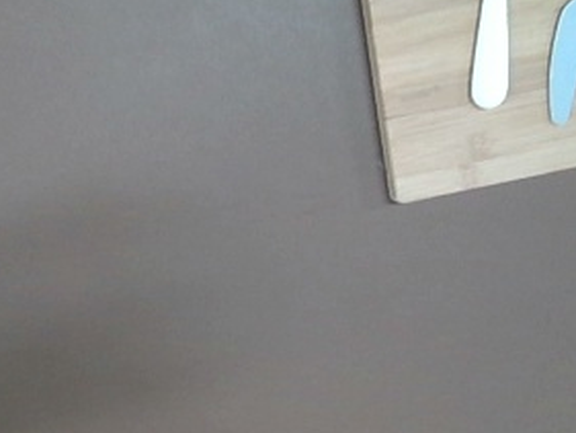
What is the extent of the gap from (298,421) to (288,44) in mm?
255

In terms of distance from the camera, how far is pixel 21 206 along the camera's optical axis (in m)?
0.507

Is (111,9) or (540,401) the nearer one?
(111,9)

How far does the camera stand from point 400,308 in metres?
0.560

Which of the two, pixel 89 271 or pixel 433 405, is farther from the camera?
pixel 433 405

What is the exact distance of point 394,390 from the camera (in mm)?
567

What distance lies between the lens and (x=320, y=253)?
54.5 cm

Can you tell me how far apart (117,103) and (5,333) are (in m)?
0.171

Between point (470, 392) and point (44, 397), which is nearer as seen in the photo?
point (44, 397)

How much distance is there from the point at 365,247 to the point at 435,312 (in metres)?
0.069

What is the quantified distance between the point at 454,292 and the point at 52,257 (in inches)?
10.83

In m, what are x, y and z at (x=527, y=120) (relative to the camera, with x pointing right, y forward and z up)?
(0.150, 0.541, 0.059)

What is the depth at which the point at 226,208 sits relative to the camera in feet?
1.741

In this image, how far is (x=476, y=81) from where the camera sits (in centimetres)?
53.0

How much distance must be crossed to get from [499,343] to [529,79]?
7.02 inches

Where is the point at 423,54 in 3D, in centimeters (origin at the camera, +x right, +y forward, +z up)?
(8.2, 52.4, 9.8)

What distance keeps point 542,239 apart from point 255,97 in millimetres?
219

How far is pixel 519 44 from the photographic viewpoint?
0.533m

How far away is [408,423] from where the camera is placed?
22.49 inches

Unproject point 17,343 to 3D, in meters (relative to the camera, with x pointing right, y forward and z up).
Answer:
(-0.184, 0.517, -0.086)

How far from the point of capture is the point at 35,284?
0.514 m
